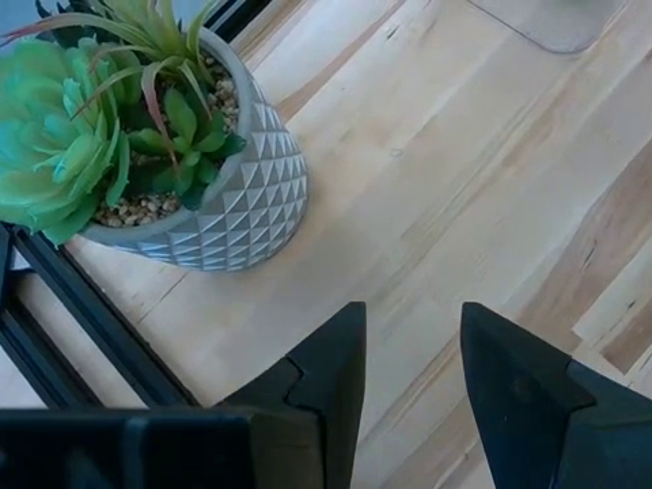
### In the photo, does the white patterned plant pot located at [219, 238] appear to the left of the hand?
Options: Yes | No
Yes

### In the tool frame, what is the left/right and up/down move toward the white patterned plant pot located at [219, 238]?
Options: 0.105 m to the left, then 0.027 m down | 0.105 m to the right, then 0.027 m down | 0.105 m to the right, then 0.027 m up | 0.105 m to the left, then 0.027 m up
0.105 m to the left, then 0.027 m down

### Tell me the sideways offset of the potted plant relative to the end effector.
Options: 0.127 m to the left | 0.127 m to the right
0.127 m to the left

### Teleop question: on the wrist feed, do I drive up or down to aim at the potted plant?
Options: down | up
up

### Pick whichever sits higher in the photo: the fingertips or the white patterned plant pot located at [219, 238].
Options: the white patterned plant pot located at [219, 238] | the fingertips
the white patterned plant pot located at [219, 238]

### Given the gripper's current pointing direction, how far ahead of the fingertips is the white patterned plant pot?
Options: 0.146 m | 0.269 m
0.146 m

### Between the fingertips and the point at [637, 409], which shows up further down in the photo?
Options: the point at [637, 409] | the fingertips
the point at [637, 409]

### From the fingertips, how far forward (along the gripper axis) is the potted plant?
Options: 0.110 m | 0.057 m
0.110 m

